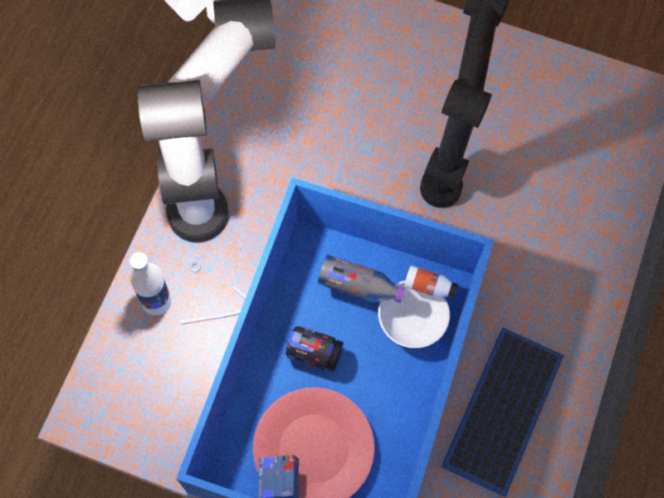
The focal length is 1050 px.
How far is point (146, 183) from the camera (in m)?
2.983
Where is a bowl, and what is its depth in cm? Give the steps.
Position in the image: (414, 318)
Opposite edges: (380, 303), (445, 331)
Size in the image = √((445 - 380)² + (331 - 303)²) = 71 px
Actual size ≈ 13.7 cm
Depth = focal length × actual size / size in the image = 1050 × 13.7 / 71 = 202.6 cm
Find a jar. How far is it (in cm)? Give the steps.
Position in the image: (314, 349)
Opposite edges: (289, 340), (340, 357)
Size in the image = √((340 - 289)² + (357 - 340)²) = 54 px
Actual size ≈ 10.1 cm
Depth = focal length × actual size / size in the image = 1050 × 10.1 / 54 = 196.4 cm
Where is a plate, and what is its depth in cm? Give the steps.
Position in the image: (319, 441)
Opposite edges: (253, 442), (373, 442)
Size in the image = 373 - 253 = 120 px
Actual size ≈ 22.6 cm
Depth = focal length × actual size / size in the image = 1050 × 22.6 / 120 = 197.8 cm
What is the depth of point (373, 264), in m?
2.113
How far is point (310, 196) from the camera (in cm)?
201.9
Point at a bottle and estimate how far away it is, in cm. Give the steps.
Position in the image: (149, 285)
Opposite edges: (135, 290), (162, 276)
Size in the image = √((162 - 135)² + (290 - 276)²) = 30 px
Actual size ≈ 5.6 cm
Depth = focal length × actual size / size in the image = 1050 × 5.6 / 30 = 196.0 cm
